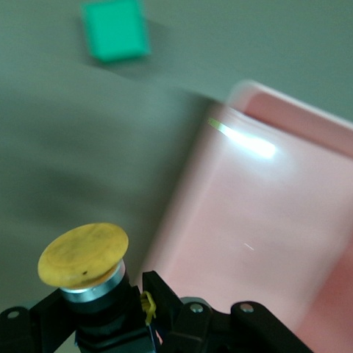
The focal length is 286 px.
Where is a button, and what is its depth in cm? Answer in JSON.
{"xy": [84, 257], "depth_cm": 11.8}
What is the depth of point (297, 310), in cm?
37.3
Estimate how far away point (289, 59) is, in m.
0.310
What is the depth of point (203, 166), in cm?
33.7
